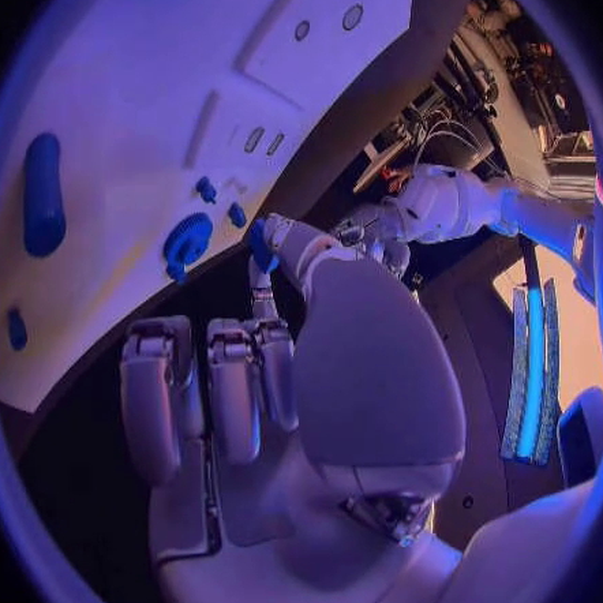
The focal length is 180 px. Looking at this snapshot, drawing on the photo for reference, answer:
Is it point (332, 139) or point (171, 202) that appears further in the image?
point (332, 139)

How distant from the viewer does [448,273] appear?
212.0 cm

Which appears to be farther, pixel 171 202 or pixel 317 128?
pixel 317 128

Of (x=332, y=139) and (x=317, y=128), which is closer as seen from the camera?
(x=317, y=128)

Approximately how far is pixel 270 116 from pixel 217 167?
0.059 metres

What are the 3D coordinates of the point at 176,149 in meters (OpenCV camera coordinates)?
(-0.084, -0.081, 0.090)

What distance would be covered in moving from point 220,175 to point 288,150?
4.13 inches

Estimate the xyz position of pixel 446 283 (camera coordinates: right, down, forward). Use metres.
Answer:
(2.013, -0.205, 2.075)

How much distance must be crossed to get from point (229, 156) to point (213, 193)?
0.030m

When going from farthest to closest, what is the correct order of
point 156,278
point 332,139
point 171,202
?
1. point 332,139
2. point 156,278
3. point 171,202

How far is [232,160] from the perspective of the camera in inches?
5.58

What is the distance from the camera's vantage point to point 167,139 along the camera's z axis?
78mm

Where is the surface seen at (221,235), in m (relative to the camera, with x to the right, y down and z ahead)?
(-0.124, -0.082, 0.264)

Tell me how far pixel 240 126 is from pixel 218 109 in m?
0.030

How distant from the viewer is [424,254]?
231.3cm

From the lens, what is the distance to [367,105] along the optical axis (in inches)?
9.59

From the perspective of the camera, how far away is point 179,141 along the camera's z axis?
87mm

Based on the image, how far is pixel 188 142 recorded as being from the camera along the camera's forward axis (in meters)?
0.095

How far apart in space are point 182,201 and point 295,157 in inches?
7.08

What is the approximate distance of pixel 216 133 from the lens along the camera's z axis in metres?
0.102

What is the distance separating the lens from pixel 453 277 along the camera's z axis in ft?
6.555

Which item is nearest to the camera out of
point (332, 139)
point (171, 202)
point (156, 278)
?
point (171, 202)
